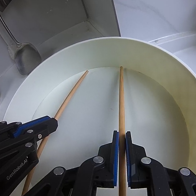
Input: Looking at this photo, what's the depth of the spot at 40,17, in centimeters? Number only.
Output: 31.3
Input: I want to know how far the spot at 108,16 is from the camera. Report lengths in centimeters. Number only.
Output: 18.5
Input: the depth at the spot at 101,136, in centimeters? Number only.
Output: 15.6
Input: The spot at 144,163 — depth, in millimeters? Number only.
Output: 66
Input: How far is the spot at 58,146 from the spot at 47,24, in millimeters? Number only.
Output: 376
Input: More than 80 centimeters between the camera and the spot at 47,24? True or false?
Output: False
